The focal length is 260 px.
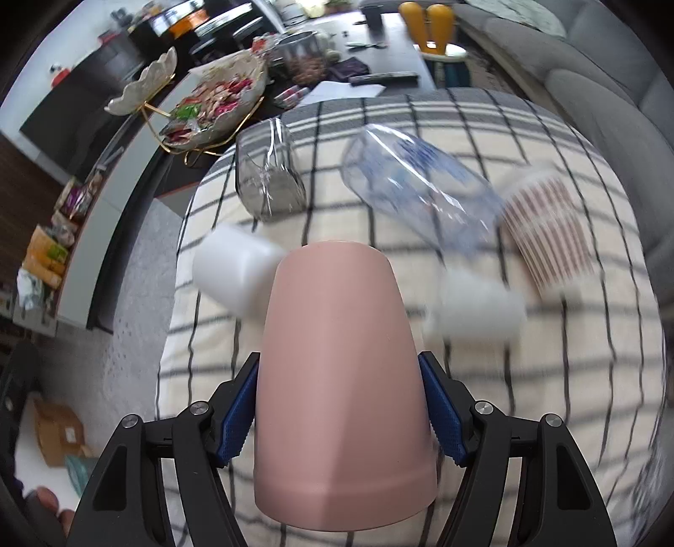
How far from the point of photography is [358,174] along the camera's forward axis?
0.175m

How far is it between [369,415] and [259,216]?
8.68 inches

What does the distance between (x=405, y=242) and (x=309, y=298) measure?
5.33 inches

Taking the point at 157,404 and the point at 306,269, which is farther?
the point at 157,404

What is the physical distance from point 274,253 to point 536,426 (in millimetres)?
181

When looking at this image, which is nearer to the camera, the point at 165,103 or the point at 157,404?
the point at 157,404

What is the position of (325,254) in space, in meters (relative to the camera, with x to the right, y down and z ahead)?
(-0.007, -0.016, 0.118)

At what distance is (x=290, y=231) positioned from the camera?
0.807 feet

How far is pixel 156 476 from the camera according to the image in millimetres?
52

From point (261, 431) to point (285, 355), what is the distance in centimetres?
3.1

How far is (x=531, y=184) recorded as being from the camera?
0.442 ft

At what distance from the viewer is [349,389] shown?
0.082 m

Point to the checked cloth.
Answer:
(569, 337)

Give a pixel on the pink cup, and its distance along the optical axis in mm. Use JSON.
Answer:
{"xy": [343, 379], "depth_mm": 84}

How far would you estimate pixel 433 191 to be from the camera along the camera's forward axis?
15.1 centimetres

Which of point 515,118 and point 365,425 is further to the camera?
point 515,118

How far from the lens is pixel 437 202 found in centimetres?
15.2

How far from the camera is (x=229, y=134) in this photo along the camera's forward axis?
0.421m

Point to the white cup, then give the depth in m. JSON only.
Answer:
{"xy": [236, 276], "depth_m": 0.172}

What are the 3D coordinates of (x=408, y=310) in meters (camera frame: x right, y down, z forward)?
(0.053, 0.016, 0.197)
